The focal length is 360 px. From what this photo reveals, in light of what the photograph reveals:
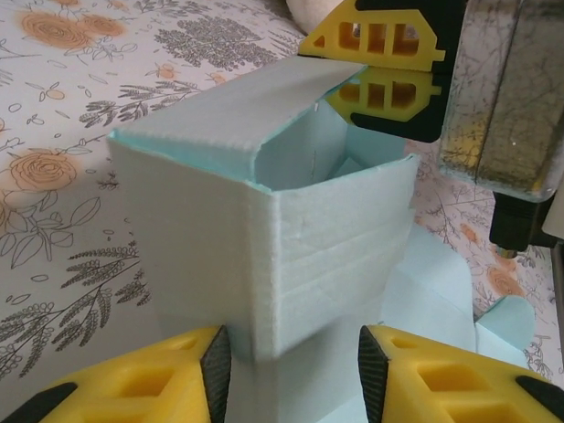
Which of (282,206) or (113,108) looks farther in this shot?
(113,108)

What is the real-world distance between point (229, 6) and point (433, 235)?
37.0 cm

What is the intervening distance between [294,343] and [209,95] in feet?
0.236

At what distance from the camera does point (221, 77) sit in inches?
12.47

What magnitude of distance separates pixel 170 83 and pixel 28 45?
0.090 m

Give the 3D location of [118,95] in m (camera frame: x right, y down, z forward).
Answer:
(-0.109, -0.077, 0.238)

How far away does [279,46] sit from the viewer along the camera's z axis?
429 mm

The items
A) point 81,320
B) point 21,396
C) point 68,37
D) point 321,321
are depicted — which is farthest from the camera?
point 68,37

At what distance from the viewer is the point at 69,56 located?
0.798 feet

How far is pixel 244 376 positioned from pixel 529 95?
0.298 ft

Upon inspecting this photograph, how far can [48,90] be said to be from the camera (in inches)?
8.39

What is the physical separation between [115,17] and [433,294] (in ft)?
1.107

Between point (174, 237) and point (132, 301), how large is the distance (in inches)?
3.30

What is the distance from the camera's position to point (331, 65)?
0.451ft

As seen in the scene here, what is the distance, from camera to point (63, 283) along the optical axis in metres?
0.145

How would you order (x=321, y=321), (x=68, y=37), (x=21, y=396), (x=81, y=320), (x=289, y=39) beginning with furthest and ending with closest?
(x=289, y=39)
(x=68, y=37)
(x=81, y=320)
(x=21, y=396)
(x=321, y=321)

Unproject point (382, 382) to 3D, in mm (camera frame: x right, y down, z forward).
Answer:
(21, 36, 73)

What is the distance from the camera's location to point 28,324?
13.0cm

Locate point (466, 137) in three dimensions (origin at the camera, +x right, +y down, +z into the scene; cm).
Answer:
(3.8, -1.5, 7.3)

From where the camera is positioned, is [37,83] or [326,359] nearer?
[326,359]

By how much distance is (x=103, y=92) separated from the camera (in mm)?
234

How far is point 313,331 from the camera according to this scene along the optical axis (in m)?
0.092

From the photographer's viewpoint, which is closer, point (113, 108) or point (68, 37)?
point (113, 108)
